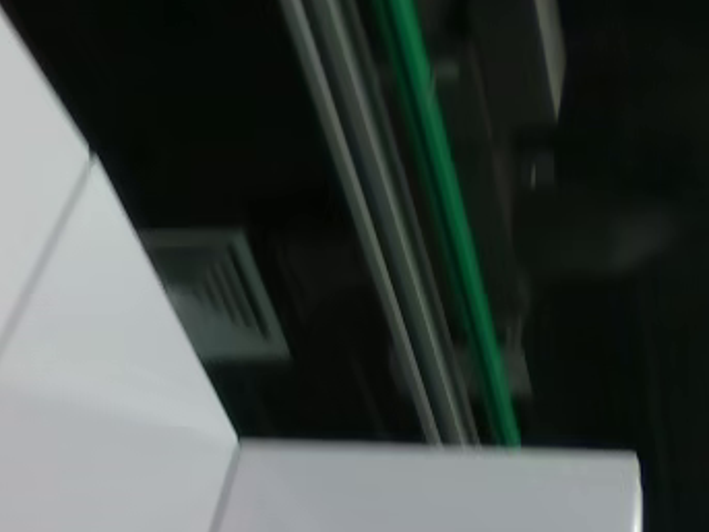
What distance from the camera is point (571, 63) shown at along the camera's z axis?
10.424 ft

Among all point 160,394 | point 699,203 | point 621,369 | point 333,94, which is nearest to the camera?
point 160,394

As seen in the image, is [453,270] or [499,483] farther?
[453,270]

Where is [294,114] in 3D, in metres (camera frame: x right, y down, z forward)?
(-0.160, -0.404, 3.354)

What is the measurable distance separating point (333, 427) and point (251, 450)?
2.324 m

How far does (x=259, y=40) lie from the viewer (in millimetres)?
3228

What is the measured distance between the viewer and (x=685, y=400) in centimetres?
395.1

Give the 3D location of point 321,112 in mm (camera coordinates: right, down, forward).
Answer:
(-68, -314, 2577)

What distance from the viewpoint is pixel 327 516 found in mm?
1179

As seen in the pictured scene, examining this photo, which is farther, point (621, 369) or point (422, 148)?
point (621, 369)

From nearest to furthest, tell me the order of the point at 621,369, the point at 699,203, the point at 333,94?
the point at 333,94 → the point at 699,203 → the point at 621,369

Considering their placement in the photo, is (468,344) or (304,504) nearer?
(304,504)

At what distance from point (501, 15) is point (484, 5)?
4.0cm

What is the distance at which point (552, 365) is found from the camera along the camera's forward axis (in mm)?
3948

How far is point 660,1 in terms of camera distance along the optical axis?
302.0 centimetres

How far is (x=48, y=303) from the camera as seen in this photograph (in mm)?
958

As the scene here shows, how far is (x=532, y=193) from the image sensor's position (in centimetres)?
309.9

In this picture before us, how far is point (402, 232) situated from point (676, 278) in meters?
1.196

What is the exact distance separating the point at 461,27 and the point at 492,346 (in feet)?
2.611

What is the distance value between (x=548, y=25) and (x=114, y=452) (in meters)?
1.848

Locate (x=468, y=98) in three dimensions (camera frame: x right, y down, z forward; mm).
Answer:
(242, -358, 2695)

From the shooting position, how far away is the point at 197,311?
3361 mm

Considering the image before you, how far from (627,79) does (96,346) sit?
2389 millimetres
